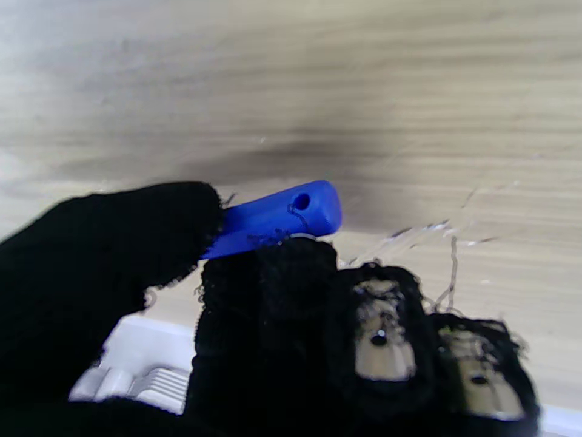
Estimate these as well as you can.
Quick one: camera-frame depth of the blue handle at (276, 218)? 8.9 cm.
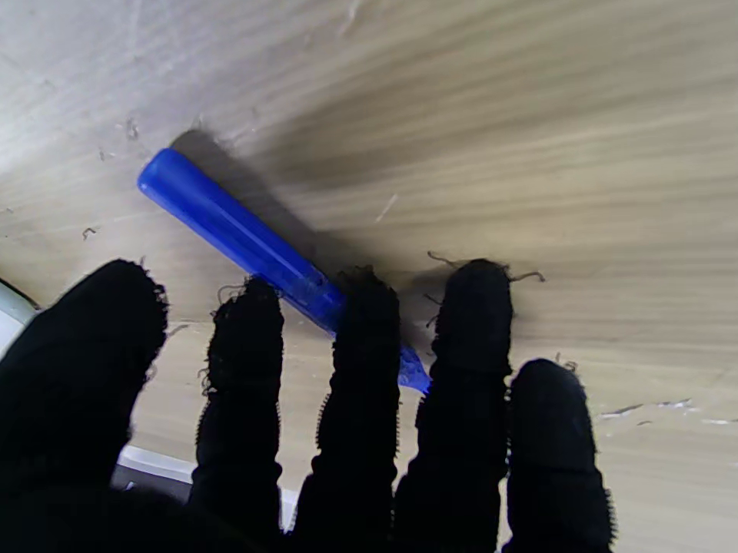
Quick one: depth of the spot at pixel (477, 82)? 7.8 cm.
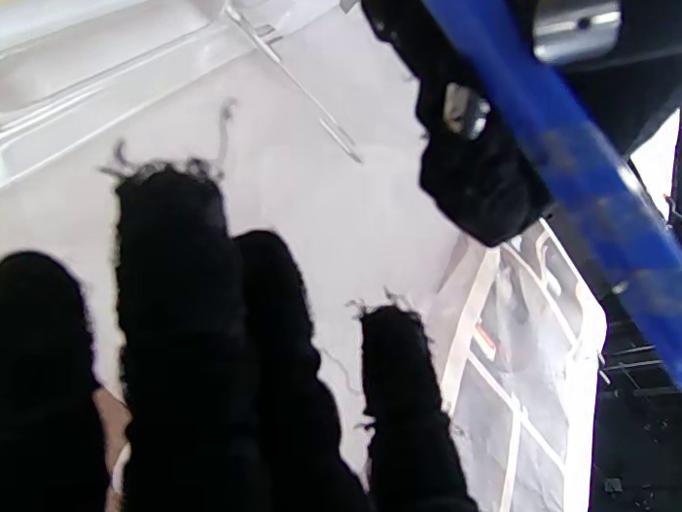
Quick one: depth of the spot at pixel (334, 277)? 72.3 cm.
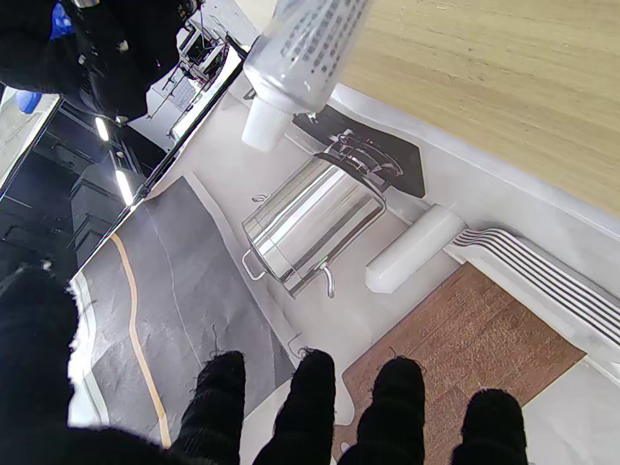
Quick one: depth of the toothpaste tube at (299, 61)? 12.0 cm.
